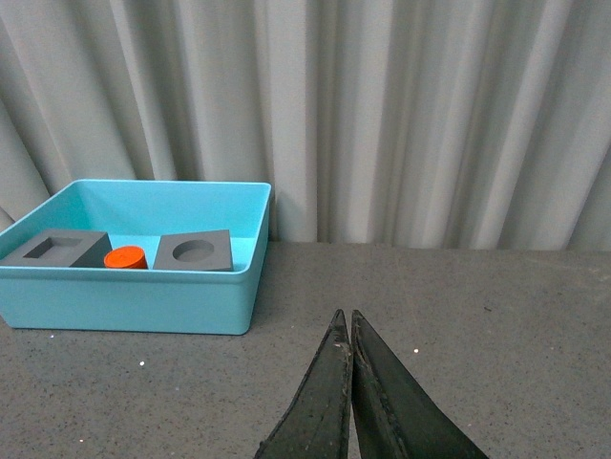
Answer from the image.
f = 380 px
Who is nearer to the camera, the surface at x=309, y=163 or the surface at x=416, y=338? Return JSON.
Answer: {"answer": "surface at x=416, y=338"}
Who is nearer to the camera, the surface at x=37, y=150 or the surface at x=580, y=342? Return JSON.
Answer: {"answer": "surface at x=580, y=342"}
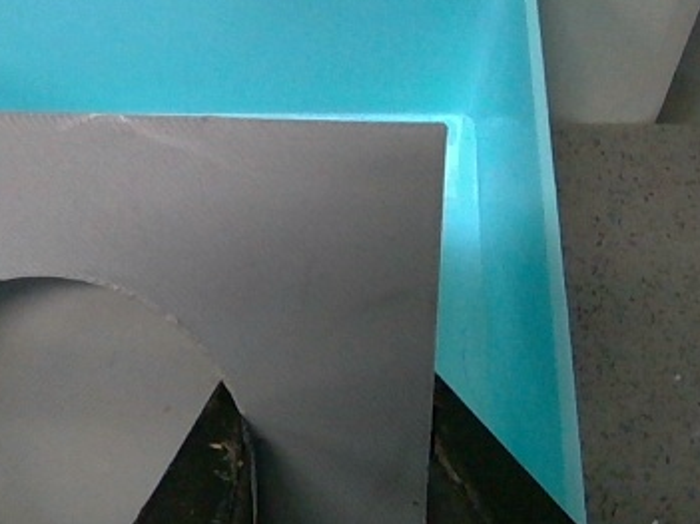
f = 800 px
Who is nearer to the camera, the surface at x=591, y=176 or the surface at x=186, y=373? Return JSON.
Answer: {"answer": "surface at x=186, y=373"}
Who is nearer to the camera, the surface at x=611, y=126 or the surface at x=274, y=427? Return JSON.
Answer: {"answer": "surface at x=274, y=427"}
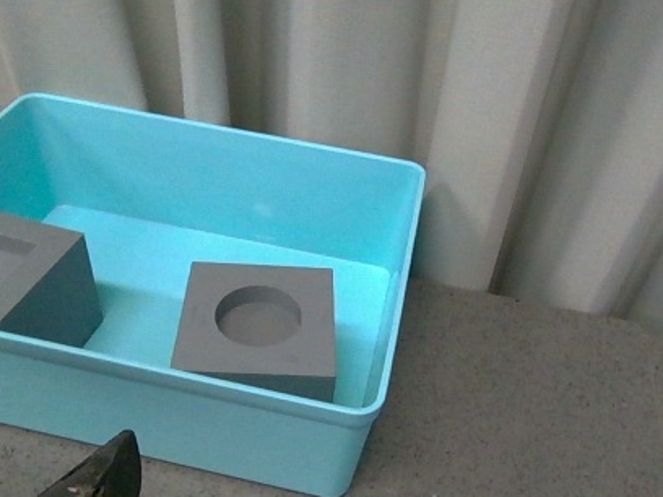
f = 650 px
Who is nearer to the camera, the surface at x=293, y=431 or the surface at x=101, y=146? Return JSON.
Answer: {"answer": "surface at x=293, y=431"}
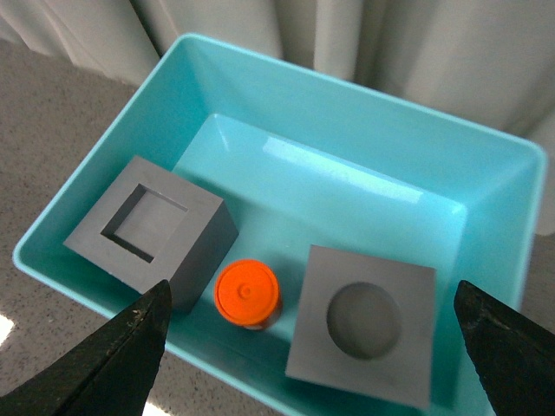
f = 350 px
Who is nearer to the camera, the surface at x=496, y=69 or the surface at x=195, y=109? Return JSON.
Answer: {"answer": "surface at x=496, y=69"}
